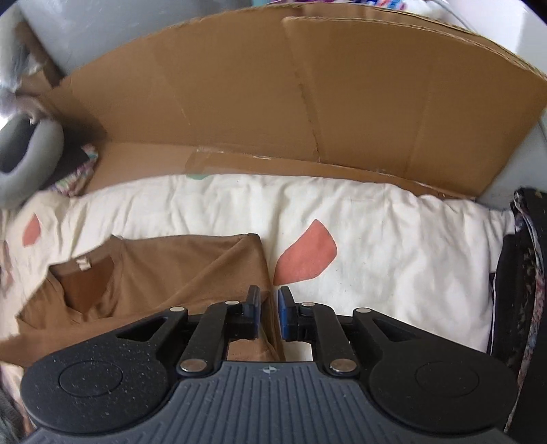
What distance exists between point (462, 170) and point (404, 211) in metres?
0.086

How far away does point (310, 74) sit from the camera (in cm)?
18.9

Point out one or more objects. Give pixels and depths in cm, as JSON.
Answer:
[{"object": "T-shirt", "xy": [178, 270], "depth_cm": 28.1}]

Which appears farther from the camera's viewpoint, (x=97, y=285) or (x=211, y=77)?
(x=97, y=285)

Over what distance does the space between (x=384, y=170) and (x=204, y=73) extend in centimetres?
24.3

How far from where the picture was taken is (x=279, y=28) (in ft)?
0.545

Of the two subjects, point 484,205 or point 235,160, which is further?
point 235,160

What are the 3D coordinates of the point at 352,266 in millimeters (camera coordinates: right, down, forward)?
(83, 38, 246)

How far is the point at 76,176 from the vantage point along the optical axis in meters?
0.430

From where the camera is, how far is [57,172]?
1.342 ft

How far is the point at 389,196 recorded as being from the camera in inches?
10.15

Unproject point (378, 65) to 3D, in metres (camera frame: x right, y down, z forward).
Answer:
(0.082, -0.124, 0.150)

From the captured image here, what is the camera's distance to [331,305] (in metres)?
0.237

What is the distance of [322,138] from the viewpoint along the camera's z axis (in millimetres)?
274

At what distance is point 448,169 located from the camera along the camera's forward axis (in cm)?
22.4

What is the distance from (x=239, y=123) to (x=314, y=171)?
11.5cm

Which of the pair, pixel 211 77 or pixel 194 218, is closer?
pixel 211 77

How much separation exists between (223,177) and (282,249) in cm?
13.3
